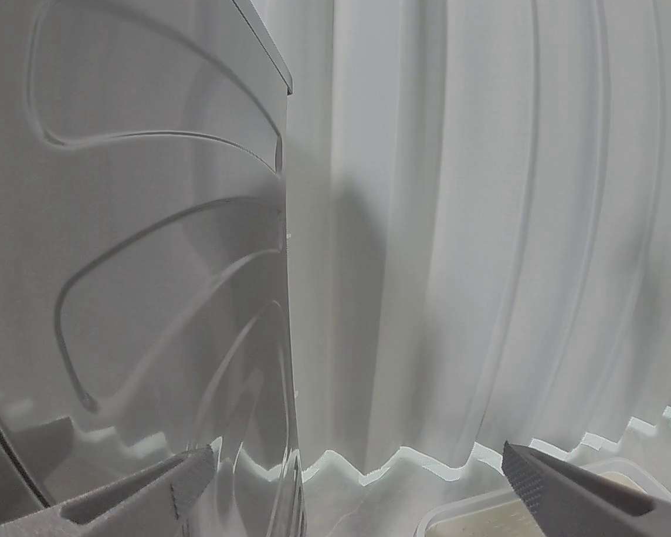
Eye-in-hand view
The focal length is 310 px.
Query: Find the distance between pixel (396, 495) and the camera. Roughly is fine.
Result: That's 620 millimetres.
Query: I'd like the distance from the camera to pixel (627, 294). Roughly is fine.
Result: I'd say 539 millimetres.
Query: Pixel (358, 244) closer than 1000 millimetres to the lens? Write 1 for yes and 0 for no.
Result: 1
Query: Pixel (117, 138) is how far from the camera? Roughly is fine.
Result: I'd estimate 88 millimetres.
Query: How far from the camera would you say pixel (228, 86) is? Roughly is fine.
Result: Looks like 176 millimetres.
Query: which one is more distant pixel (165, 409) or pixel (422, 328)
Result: Pixel (422, 328) is more distant.
